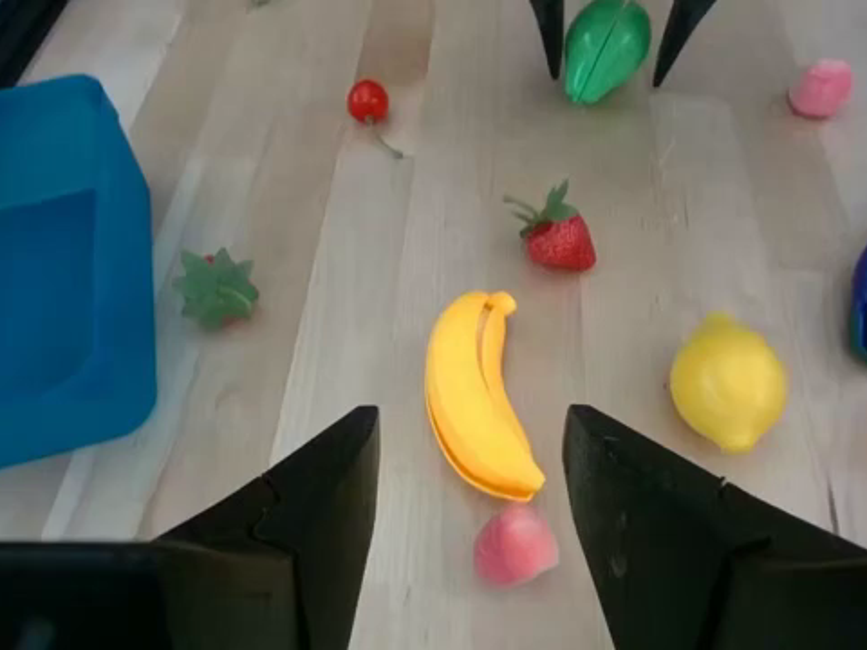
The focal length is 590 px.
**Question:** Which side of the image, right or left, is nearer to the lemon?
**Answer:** right

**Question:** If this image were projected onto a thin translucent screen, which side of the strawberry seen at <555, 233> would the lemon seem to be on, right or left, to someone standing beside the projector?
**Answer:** right

